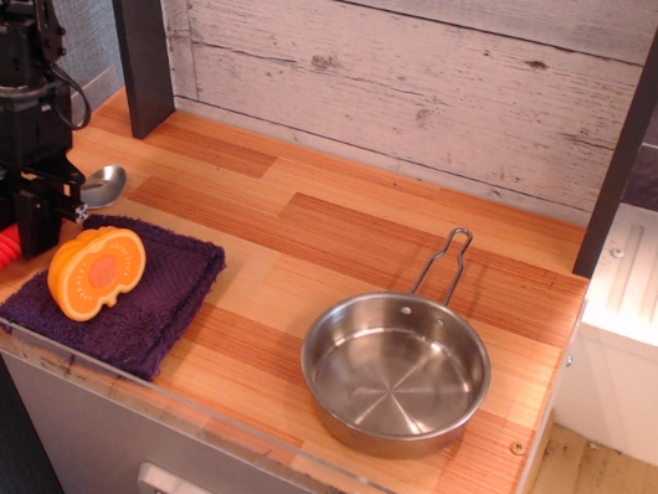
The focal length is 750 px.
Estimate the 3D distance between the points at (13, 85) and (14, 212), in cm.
10.1
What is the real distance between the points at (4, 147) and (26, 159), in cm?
1.4
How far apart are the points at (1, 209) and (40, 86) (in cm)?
9.4
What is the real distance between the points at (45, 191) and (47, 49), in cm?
8.3
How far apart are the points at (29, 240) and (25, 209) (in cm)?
2.2
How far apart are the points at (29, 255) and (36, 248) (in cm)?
0.8
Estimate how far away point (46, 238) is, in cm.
48.7
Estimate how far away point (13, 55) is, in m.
0.421
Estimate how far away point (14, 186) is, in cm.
47.0
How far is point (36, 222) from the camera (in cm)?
46.1
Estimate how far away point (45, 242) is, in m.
0.487
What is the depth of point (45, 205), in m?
0.461
